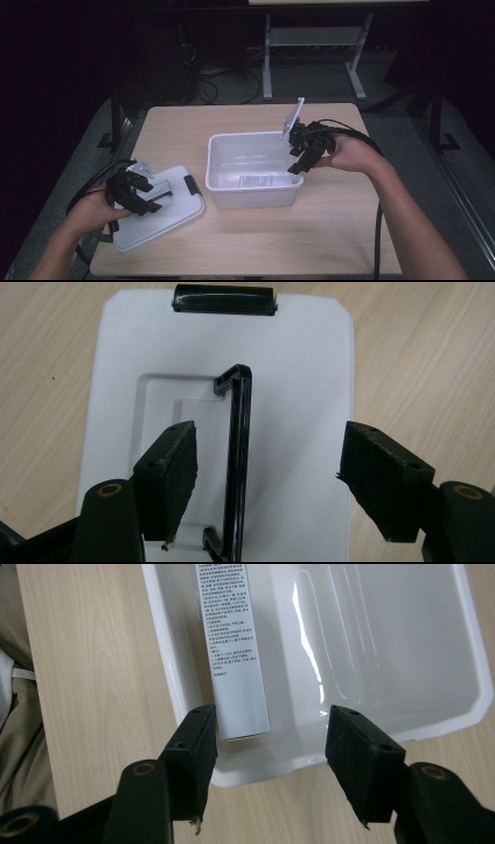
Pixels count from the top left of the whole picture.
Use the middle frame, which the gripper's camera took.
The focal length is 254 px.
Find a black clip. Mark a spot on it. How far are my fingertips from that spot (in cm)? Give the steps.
Where the fingertips would meet: at (269, 438), depth ≈ 11.4 cm
Black clip: at (224, 298), depth ≈ 16.8 cm
Forward = object depth - fingertip depth = 16.8 - 11.4 = 5.4 cm
Right of the fingertips ≈ -2.5 cm
Down from the fingertips ≈ -8.9 cm
Straight-line distance = √(forward² + right² + down²) = √(5.4² + (-2.5)² + (-8.9)²) = 10.7 cm
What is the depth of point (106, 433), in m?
0.166
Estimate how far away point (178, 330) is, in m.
0.170
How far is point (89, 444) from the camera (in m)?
0.166
